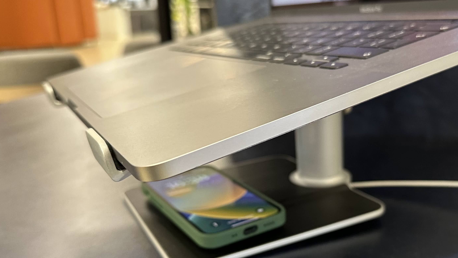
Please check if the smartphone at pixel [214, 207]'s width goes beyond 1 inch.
yes
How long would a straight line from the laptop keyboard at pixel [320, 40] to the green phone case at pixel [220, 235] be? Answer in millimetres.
My estimate is 187 millimetres.
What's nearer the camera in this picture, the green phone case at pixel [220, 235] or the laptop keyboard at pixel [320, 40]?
Should be the green phone case.
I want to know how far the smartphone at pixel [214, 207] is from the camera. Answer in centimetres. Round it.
It's 46 centimetres away.
